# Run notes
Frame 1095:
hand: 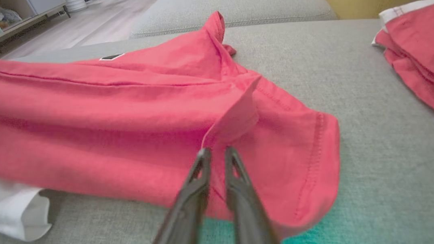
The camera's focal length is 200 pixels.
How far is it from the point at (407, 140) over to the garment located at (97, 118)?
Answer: 19.6 centimeters
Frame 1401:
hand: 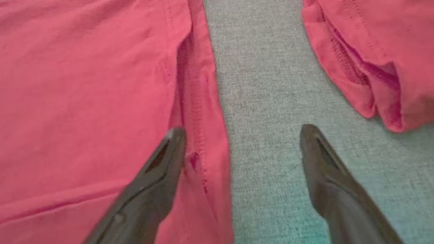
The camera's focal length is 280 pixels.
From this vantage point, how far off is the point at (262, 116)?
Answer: 14.0 centimeters
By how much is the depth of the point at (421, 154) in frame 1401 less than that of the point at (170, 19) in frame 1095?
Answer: 39.5 centimeters
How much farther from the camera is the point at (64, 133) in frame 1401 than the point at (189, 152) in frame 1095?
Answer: 2.1 centimeters
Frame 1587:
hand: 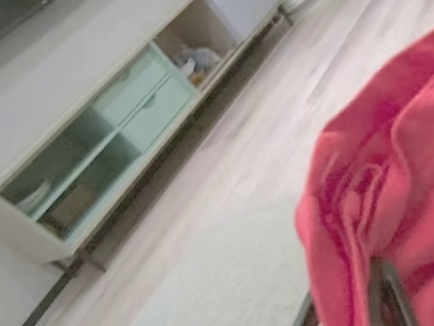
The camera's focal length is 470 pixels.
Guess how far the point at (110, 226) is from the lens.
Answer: 252.9 centimeters
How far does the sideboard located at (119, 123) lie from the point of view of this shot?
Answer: 225.4 centimeters
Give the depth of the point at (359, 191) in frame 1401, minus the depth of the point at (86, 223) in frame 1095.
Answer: -3.7 centimeters
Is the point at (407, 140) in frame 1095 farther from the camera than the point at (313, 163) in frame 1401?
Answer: yes
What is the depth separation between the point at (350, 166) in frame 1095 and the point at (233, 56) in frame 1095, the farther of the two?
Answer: 11.4 centimeters
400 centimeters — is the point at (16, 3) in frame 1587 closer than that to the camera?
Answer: yes
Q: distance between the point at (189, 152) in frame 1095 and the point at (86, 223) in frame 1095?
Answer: 7.3 centimeters
